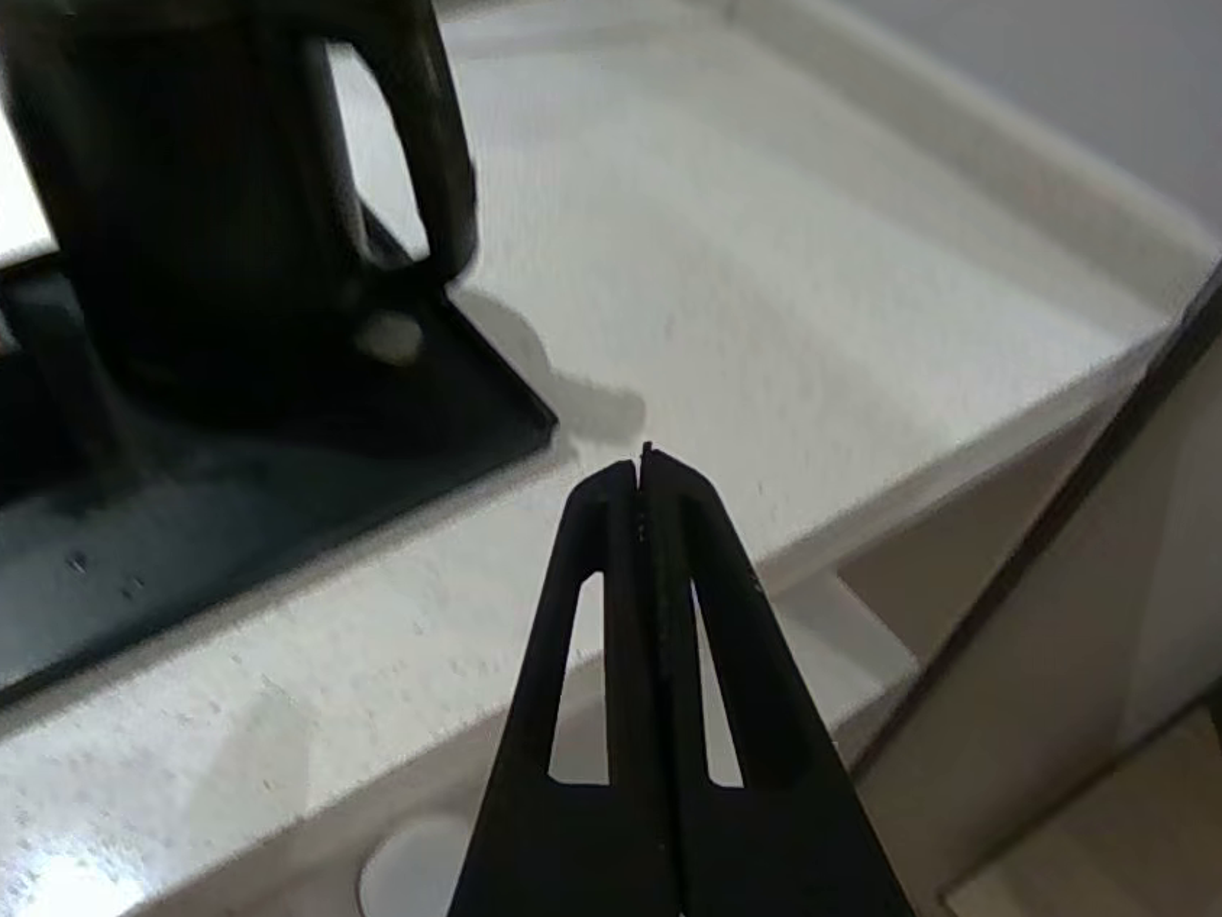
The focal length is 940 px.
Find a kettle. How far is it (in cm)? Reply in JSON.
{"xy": [164, 91], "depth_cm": 30.8}
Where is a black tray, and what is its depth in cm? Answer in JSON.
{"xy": [100, 512], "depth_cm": 38.5}
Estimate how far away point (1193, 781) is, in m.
1.254
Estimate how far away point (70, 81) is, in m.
0.306
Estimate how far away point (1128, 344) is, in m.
0.485
